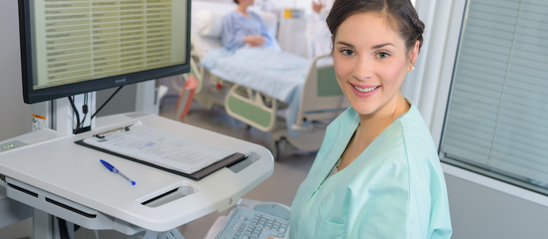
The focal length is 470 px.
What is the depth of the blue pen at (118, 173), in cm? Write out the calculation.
Edges: (99, 160), (135, 184)
True size parallel to the image plane ~ 10.9 cm
Size in the image = sqrt((135 - 99)**2 + (184 - 160)**2) = 43 px
Depth = focal length * true size / size in the image = 470 * 10.9 / 43 = 119.1 cm
